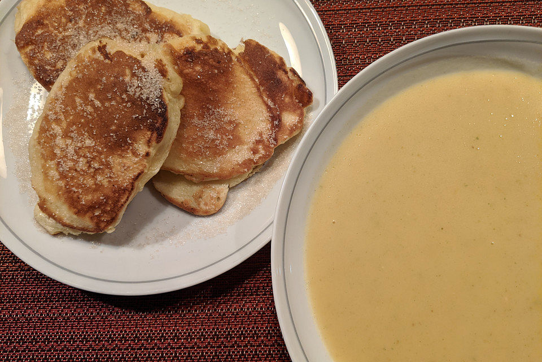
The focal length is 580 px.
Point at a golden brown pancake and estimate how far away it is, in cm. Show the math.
Location: (102, 135)
Endpoints: (56, 232), (146, 43)
Apparent size = sqrt((146 - 56)^2 + (232 - 43)^2) = 209 px
Actual size ≈ 11.5 cm
Distance from the camera = focal length * actual size / apparent size = 580 * 11.5 / 209 = 31.9 cm
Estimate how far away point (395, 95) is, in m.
0.274
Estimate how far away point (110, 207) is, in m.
0.322
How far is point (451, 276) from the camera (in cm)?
27.0
